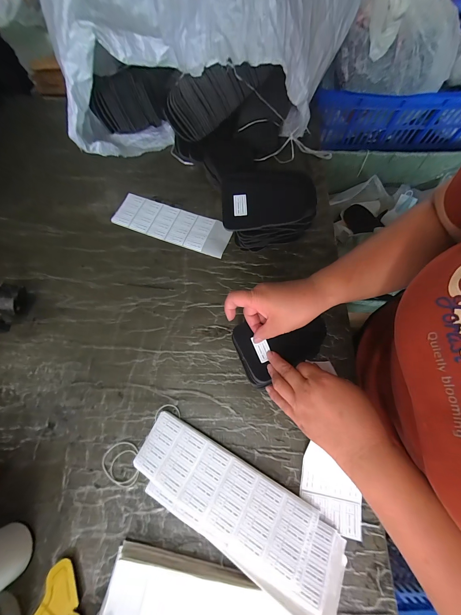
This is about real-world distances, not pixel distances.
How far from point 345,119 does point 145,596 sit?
1.078 metres

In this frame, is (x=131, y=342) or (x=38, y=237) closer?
(x=131, y=342)

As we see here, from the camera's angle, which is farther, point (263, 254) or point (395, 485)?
point (263, 254)

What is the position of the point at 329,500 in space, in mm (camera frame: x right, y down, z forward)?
(141, 275, 349)

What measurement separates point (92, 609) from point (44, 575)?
77 millimetres

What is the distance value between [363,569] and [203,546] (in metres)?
0.212

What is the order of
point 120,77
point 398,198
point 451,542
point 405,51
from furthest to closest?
point 398,198
point 405,51
point 120,77
point 451,542

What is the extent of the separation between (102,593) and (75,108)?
2.461ft

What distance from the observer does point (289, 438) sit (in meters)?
0.379

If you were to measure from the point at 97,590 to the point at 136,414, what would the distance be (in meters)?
0.211

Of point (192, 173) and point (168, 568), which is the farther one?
point (192, 173)

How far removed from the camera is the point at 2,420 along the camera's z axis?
1.281ft

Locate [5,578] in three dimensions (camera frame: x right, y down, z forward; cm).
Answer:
(-27.2, 32.7, 29.7)

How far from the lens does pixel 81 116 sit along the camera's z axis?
0.457 m

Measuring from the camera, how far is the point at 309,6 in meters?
0.432

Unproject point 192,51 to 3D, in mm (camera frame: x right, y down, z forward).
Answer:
(-66, -454, 435)

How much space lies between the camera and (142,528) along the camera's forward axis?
34.2 centimetres

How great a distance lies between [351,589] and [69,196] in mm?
814

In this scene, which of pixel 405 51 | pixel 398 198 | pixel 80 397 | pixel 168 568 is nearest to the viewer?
pixel 168 568

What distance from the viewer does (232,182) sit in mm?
407

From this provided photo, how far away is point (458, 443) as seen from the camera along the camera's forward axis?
17.3 cm

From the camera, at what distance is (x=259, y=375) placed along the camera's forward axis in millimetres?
357

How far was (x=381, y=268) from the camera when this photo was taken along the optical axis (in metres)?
0.303
